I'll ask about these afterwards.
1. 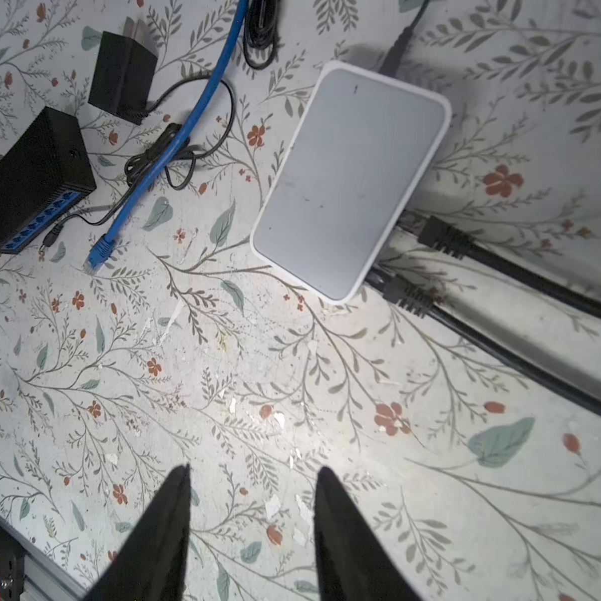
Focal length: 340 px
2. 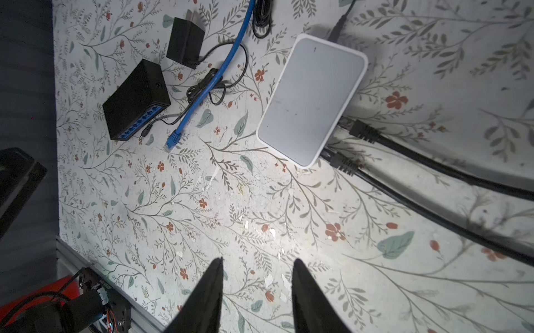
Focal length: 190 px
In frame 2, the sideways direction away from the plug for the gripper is right.
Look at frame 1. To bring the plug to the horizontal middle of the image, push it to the right.
